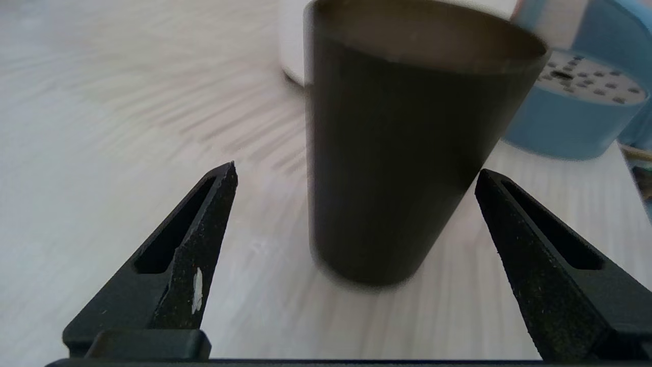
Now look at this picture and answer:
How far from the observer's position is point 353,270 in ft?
0.57

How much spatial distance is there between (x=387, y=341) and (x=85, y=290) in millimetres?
153

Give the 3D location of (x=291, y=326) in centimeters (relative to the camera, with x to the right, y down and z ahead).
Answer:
(-1.8, 6.8, 16.3)

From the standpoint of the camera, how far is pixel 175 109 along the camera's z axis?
0.30m

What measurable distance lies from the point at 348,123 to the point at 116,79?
1.076 feet

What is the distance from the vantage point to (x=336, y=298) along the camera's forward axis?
17.7 cm

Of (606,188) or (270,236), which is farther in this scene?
(606,188)

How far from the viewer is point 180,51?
40.5 cm

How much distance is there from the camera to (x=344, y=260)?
0.17 m

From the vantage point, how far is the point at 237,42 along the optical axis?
43.9cm

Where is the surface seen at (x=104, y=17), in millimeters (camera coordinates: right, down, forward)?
(-321, -247, 476)

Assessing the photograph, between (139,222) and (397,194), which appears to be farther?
(139,222)

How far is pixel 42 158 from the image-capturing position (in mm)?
239

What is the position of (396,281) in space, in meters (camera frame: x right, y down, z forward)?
(0.037, 0.050, 0.179)

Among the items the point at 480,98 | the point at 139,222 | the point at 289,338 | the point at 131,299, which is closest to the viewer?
the point at 131,299

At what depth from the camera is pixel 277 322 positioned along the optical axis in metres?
0.16

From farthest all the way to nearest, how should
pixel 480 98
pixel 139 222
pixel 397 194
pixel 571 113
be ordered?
pixel 571 113, pixel 139 222, pixel 397 194, pixel 480 98

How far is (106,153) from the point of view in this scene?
25.0 cm

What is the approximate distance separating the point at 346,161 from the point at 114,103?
0.909 ft

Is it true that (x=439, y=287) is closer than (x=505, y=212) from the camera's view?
No

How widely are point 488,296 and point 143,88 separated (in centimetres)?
34.6

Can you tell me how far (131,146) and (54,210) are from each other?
2.91 inches

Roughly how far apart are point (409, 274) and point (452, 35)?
120 mm
